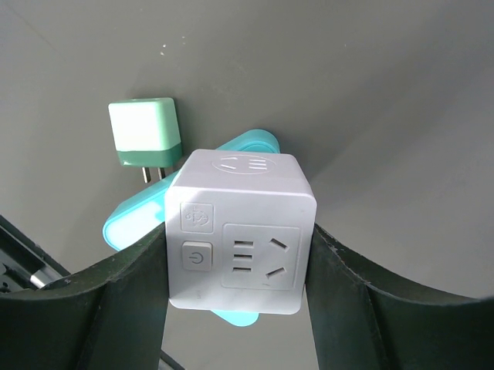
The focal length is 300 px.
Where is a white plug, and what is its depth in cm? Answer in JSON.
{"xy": [241, 207], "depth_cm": 11.4}
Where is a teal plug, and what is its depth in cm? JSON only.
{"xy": [144, 125], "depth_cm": 19.9}
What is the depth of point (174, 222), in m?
0.117
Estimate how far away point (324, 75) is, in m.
0.188
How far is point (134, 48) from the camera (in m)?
0.209
